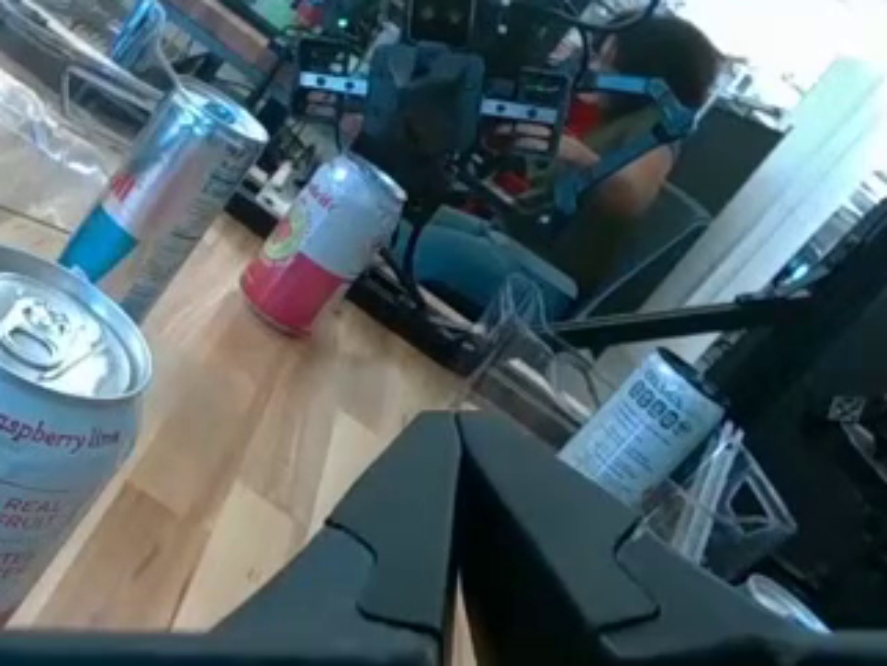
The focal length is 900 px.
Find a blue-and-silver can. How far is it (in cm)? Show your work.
Position in the image: (202, 138)
Edges: (122, 168), (209, 226)
Size in pixels = √((209 - 122)² + (226 - 168)²) = 105 px
Physical size ≈ 4.8 cm
Distance from the camera = focal length · physical size / size in pixels = 900 · 4.8 / 105 = 41.1 cm
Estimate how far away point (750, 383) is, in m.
0.772
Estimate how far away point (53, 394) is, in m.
0.185
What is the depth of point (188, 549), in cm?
37.0
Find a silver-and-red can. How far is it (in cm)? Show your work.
Position in the image: (326, 240)
Edges: (268, 321), (376, 171)
Size in pixels = √((376 - 268)² + (321 - 171)²) = 185 px
Physical size ≈ 12.5 cm
Distance from the camera = focal length · physical size / size in pixels = 900 · 12.5 / 185 = 60.8 cm
